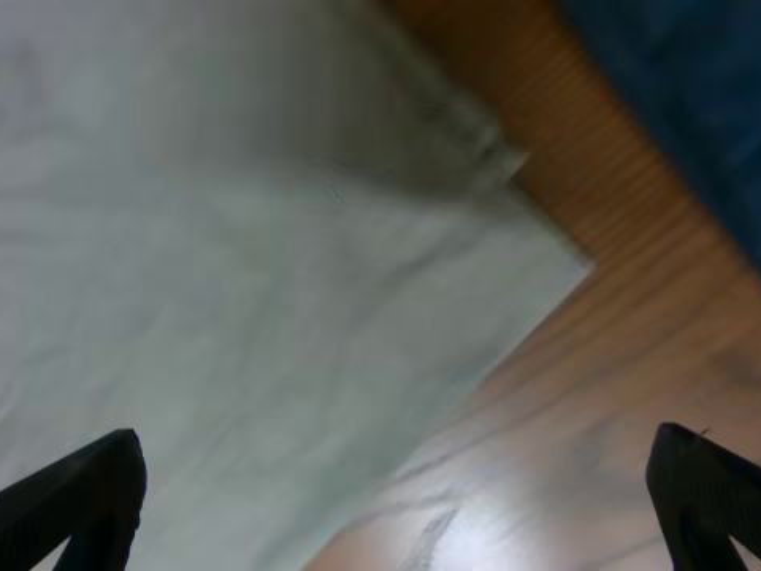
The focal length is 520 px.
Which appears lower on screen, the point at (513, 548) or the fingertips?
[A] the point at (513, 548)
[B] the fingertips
[A] the point at (513, 548)
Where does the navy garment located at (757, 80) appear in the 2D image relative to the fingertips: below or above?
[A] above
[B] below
[A] above
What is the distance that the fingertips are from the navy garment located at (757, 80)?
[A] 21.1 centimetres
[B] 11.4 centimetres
[A] 21.1 centimetres
